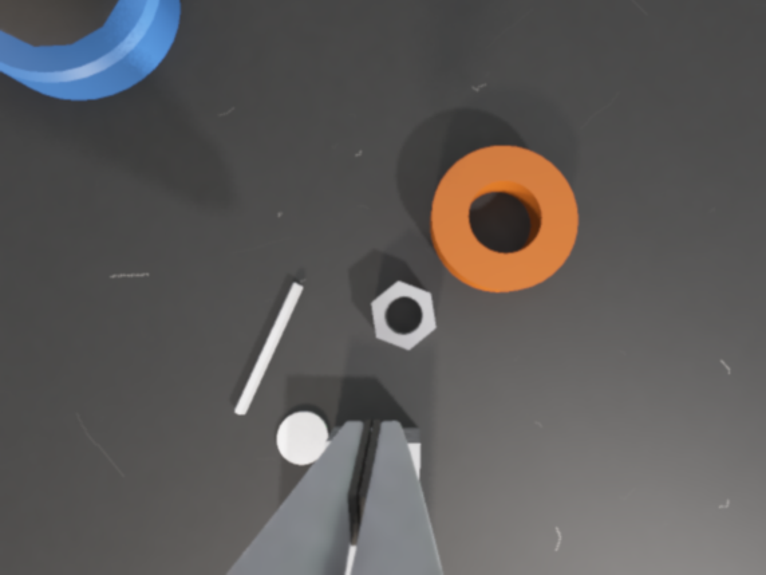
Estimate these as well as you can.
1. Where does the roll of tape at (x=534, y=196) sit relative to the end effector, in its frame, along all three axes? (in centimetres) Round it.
Measured from the fingertips in the gripper frame, the roll of tape at (x=534, y=196) lies 6 cm right, 6 cm up and 9 cm forward.
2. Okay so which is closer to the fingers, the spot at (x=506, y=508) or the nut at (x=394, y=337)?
Considering the spot at (x=506, y=508) and the nut at (x=394, y=337), the one nearest the gripper tips turns out to be the nut at (x=394, y=337).
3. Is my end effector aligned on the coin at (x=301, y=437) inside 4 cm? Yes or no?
No
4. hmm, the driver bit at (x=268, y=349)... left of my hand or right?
Horizontally, the driver bit at (x=268, y=349) is offset from the gripper to the left.
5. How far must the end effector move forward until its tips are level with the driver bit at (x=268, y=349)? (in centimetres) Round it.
In the pointing direction, the distance still to close between the jaws and the driver bit at (x=268, y=349) is 7 cm.
